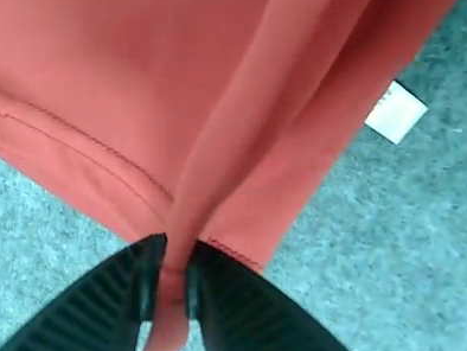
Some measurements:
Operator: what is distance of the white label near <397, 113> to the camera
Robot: The camera is 16.2cm from the white label near <397, 113>.
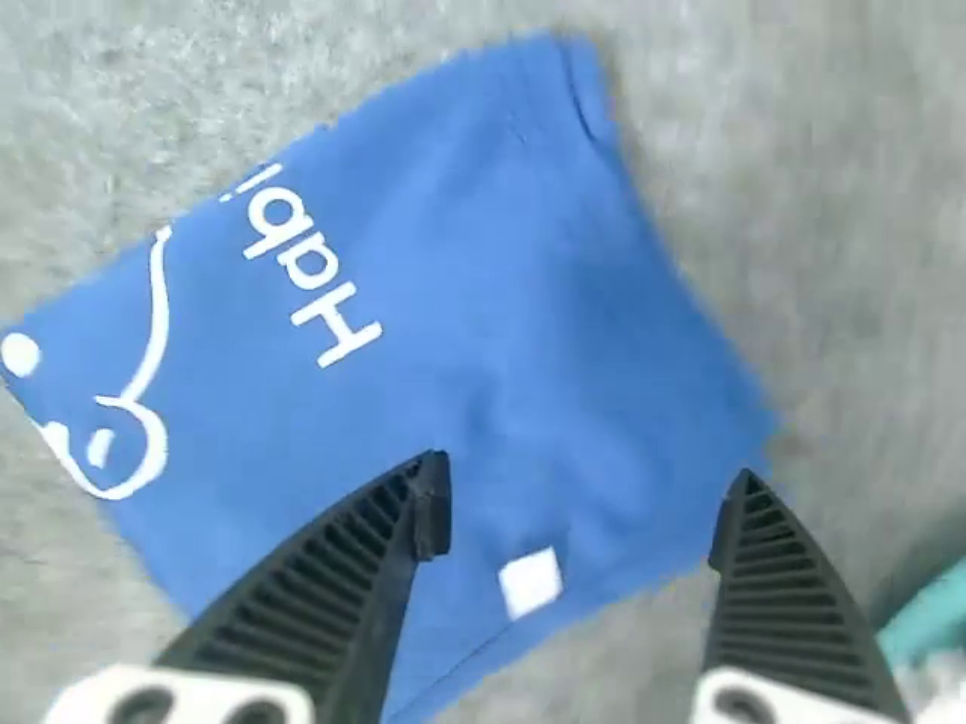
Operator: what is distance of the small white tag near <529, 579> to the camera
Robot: The camera is 21.6cm from the small white tag near <529, 579>.
